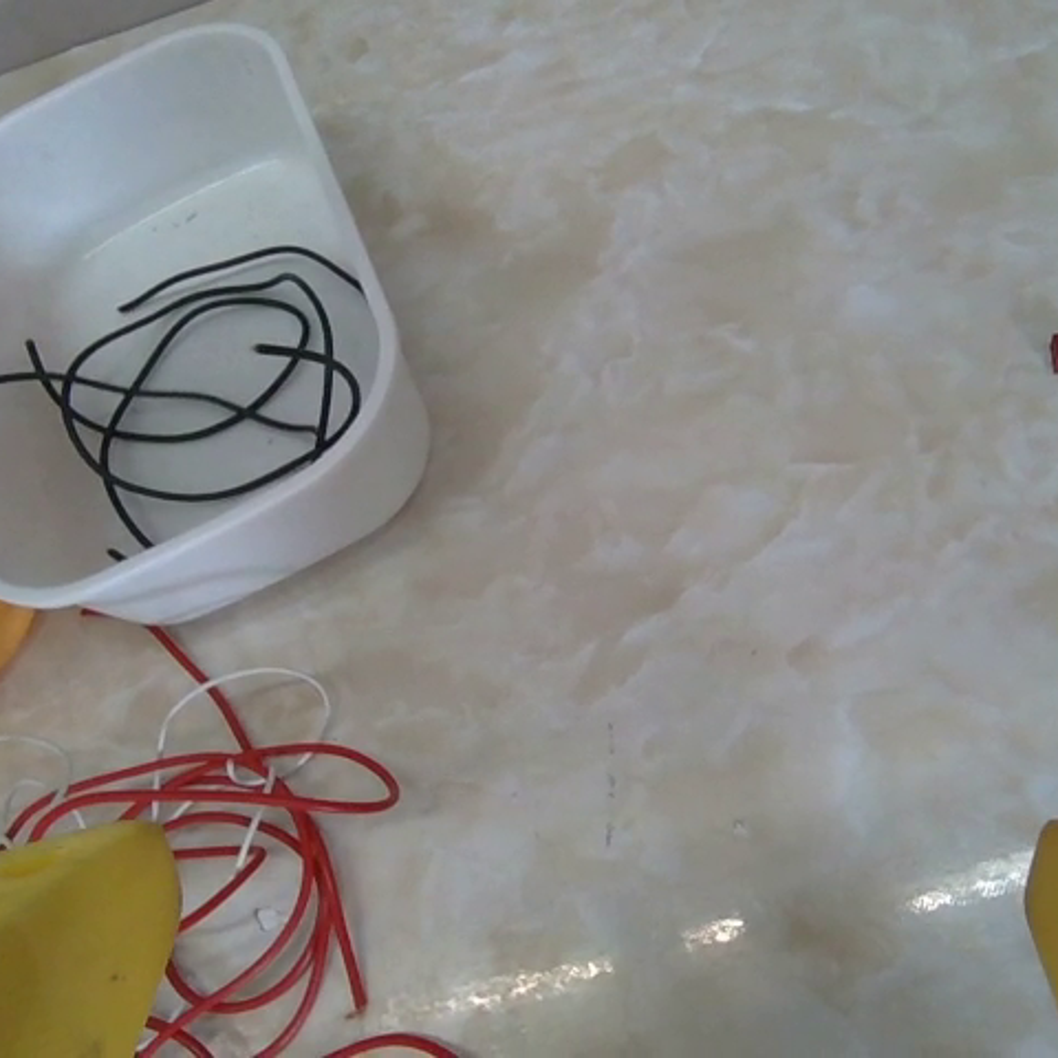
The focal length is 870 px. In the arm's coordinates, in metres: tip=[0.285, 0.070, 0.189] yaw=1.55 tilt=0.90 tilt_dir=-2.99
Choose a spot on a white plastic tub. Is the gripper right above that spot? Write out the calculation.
White plastic tub: at (179, 159)
Spot straight below the gripper: (732, 905)
Offset right in the picture ≈ -0.230 m
Offset up in the picture ≈ 0.322 m
Picture right, in the arm's axes = (cos(yaw), sin(yaw)) = (cos(1.55), sin(1.55)) = (0.021, 1.000)
Picture up, in the arm's axes = (-sin(yaw), cos(yaw)) = (-1.000, 0.021)
Move = offset right * picture right + offset up * picture up = -0.230 * (0.021, 1.000) + 0.322 * (-1.000, 0.021) = (-0.327, -0.223) m
Goal = tip + move = (0.285, 0.070) + (-0.327, -0.223) = (-0.042, -0.153) m
Distance to move = sqrt((-0.327)^2 + (-0.223)^2) = 0.396 m
Lined up (within 0.02 m)? 0.396 >= 0.02, so no
